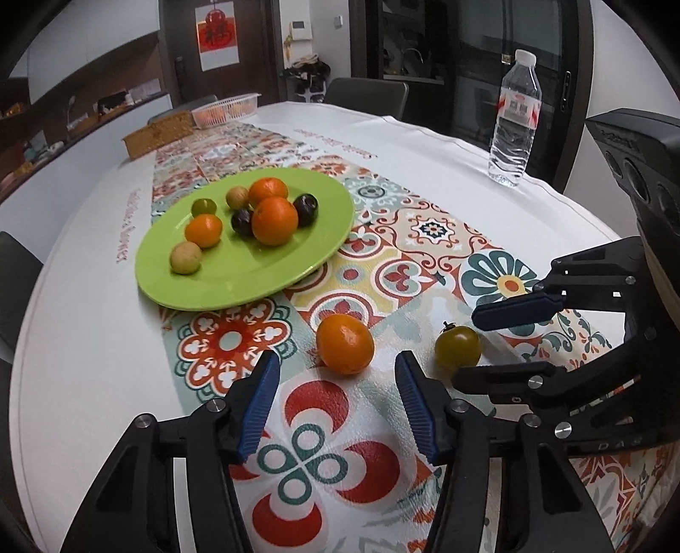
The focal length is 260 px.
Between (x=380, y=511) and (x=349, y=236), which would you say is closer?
(x=380, y=511)

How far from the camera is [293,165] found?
35.2cm

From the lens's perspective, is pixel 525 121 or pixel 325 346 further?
pixel 525 121

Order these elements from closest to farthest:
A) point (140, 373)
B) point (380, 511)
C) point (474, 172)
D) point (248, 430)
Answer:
point (248, 430)
point (380, 511)
point (140, 373)
point (474, 172)

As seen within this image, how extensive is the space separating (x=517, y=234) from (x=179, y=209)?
38.2 centimetres

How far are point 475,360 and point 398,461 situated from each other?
0.227 ft

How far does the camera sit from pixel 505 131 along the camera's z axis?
262mm

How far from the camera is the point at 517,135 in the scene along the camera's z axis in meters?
0.25

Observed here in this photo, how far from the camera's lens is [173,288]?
0.17m

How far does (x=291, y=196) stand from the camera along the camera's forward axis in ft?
0.88

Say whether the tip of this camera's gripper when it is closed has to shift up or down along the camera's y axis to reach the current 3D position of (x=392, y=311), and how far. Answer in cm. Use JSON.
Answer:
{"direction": "up", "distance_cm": 2.0}

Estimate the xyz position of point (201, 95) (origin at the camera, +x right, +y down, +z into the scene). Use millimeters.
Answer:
(-1113, -1594, 1491)

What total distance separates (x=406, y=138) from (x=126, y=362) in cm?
56.3

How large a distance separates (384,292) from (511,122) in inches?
12.48

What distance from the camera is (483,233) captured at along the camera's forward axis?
0.756 feet

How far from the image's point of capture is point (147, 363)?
148mm

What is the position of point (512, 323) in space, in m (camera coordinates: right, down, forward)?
(0.107, 0.021, 0.133)

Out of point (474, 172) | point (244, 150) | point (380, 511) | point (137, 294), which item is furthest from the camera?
point (244, 150)

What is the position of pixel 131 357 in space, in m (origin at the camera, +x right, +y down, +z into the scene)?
(-0.159, 0.053, 0.150)

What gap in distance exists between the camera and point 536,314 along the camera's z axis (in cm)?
11.9

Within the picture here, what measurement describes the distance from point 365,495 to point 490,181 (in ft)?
1.34

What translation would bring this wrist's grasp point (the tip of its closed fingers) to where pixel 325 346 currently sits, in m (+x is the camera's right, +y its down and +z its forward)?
(-0.006, -0.005, 0.001)

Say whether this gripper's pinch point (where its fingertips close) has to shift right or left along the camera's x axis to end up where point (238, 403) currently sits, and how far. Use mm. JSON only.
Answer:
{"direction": "left", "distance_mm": 33}

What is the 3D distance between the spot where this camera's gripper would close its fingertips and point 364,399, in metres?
0.03

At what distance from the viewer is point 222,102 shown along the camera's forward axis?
791 mm

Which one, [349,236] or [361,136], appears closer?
[349,236]

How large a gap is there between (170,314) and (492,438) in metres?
0.22
